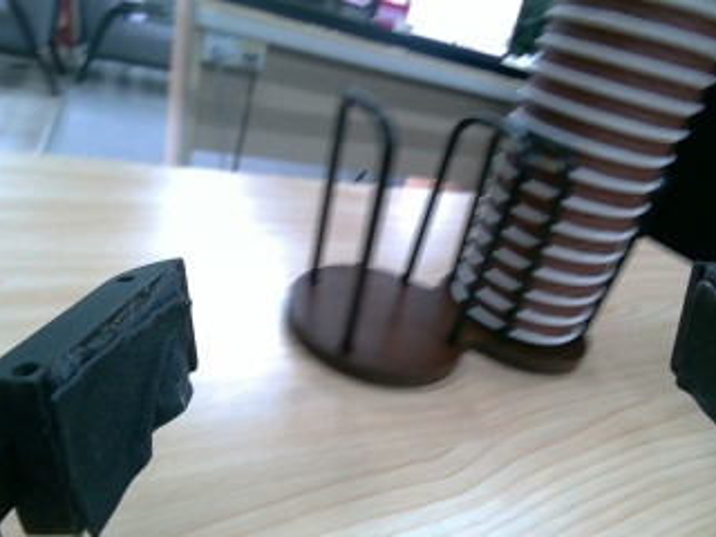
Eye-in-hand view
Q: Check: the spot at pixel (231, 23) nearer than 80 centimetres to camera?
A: no
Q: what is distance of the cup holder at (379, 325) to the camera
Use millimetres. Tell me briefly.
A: Looking through the camera, the cup holder at (379, 325) is about 274 millimetres away.
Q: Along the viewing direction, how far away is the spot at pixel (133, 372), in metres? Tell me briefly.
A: In this image, the depth of the spot at pixel (133, 372) is roughly 0.073 metres.
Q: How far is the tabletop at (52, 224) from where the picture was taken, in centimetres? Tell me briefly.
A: The tabletop at (52, 224) has a depth from the camera of 30.9 centimetres.
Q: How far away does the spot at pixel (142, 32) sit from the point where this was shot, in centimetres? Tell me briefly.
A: The spot at pixel (142, 32) has a depth from the camera of 301.1 centimetres.
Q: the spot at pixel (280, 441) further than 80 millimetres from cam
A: yes
